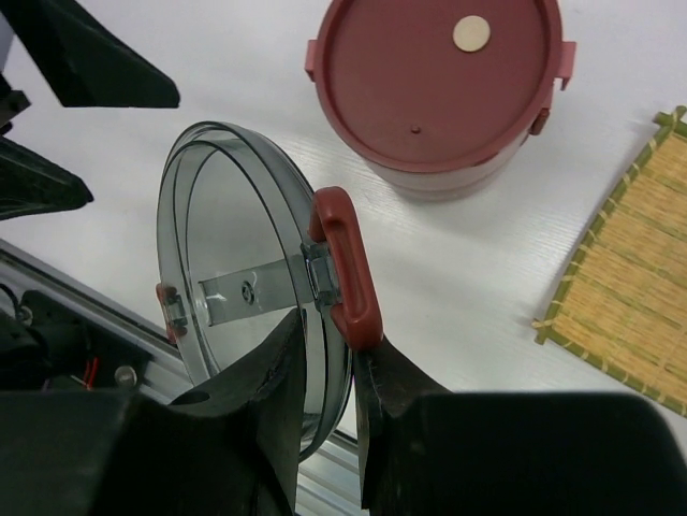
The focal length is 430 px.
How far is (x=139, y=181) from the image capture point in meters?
0.50

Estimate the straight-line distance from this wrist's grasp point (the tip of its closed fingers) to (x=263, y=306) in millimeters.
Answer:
47

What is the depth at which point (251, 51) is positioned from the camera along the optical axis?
0.46m

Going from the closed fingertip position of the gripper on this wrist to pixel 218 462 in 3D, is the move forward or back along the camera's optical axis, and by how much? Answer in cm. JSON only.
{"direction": "back", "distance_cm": 9.9}

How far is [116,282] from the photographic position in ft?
1.66

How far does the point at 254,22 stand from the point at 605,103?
362 mm

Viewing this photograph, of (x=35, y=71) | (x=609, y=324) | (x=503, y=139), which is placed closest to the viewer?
(x=503, y=139)

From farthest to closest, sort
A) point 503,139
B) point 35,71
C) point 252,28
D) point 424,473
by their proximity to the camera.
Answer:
1. point 35,71
2. point 252,28
3. point 503,139
4. point 424,473

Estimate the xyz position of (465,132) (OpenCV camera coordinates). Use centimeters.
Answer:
(7.2, -7.7, 25.3)

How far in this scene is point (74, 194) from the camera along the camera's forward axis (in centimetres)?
16.6

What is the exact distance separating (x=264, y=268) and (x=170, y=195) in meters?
0.07

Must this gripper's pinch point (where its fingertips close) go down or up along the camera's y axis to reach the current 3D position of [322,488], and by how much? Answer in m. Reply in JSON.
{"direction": "down", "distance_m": 0.217}

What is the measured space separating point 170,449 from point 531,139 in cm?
41.7

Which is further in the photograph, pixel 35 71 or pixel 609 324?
pixel 35 71

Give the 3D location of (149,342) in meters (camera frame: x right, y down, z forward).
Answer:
(-0.227, 0.094, 0.489)

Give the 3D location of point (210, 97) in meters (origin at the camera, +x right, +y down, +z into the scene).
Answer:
(-0.152, -0.184, 0.474)

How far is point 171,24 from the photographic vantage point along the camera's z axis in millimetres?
488

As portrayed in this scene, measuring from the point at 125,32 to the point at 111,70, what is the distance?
0.37m

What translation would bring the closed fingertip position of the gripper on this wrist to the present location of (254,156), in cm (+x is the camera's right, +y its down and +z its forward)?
(-2.8, -5.7, 0.4)

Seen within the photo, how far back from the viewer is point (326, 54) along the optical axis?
27.1cm

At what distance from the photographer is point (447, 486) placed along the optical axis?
3.0 centimetres

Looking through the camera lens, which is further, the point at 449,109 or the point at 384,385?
the point at 449,109

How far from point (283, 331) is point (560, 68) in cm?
22.2

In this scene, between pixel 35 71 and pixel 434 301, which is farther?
pixel 35 71

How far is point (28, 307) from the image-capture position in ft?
1.75

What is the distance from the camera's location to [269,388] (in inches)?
3.09

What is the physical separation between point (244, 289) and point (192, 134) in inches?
2.81
